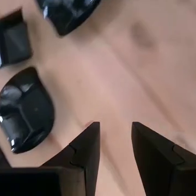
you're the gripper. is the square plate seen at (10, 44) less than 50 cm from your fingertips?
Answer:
yes
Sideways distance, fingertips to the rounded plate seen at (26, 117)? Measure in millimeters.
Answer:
Something like 98 mm to the left.
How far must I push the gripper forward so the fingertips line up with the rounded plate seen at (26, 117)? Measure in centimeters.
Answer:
Roughly 8.9 cm.
